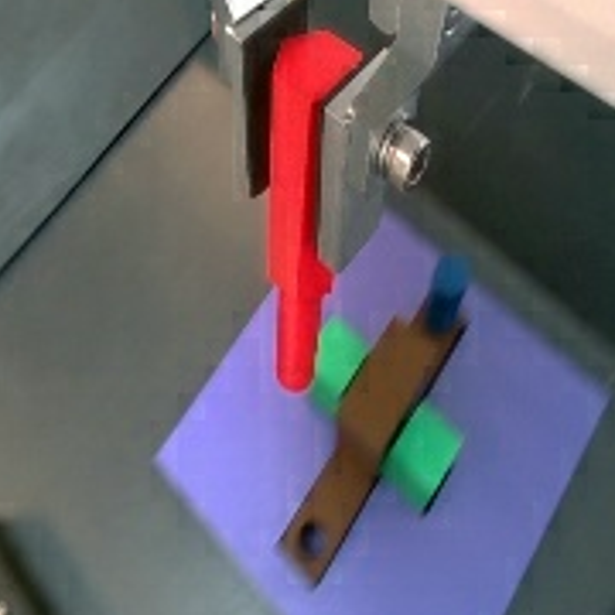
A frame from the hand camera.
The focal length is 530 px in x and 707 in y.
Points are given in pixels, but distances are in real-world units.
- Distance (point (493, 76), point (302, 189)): 31.6 cm
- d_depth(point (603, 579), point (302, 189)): 25.9 cm
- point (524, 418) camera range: 38.1 cm
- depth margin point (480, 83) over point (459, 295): 6.5 cm
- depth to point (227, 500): 37.1 cm
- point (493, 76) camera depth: 39.9 cm
